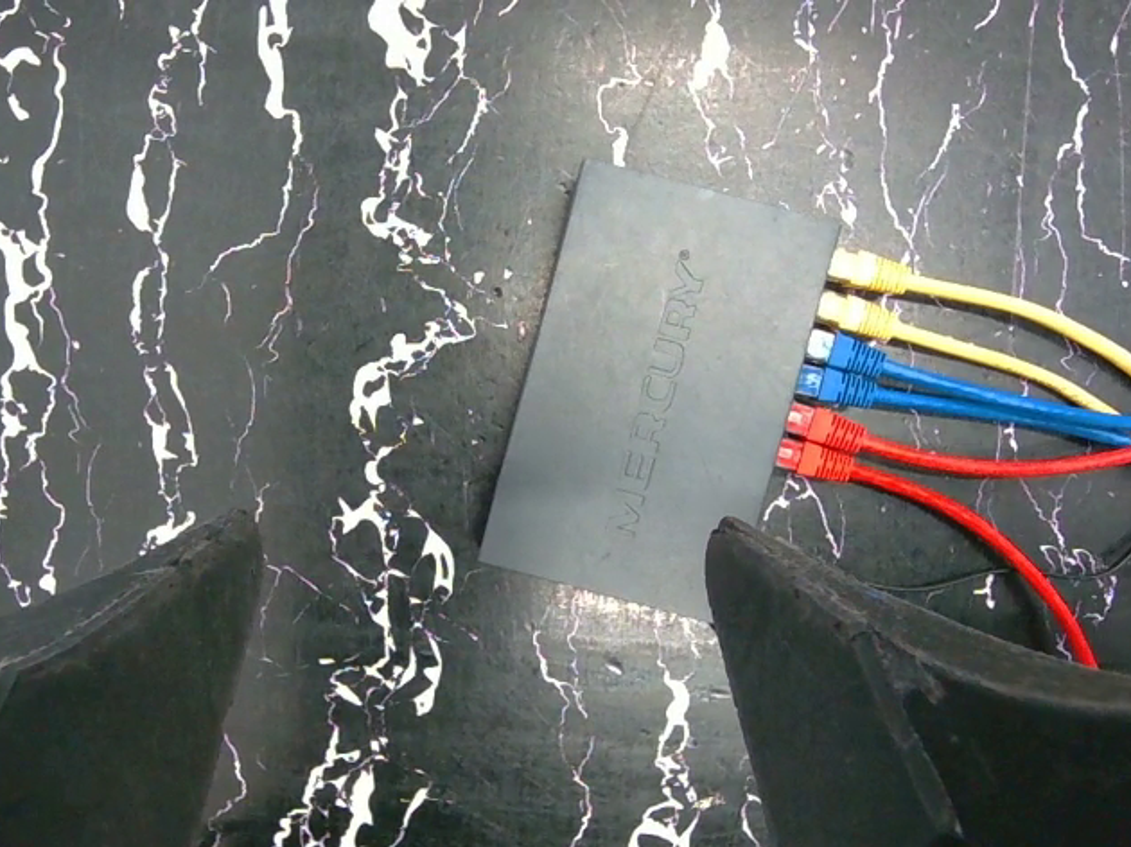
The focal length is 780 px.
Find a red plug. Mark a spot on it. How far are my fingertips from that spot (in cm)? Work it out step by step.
Where the fingertips would meet: at (481, 530), depth ~ 14.9 cm
Red plug: at (823, 426), depth ~ 29.9 cm
Forward = object depth - fingertip depth = 29.9 - 14.9 = 15.0 cm
Right of the fingertips ~ 12.9 cm
Down from the fingertips ~ -2.2 cm
Total distance = sqrt(forward**2 + right**2 + down**2) = sqrt(15.0**2 + 12.9**2 + (-2.2)**2) = 19.9 cm
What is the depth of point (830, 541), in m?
0.32
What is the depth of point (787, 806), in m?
0.11
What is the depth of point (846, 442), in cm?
29.9
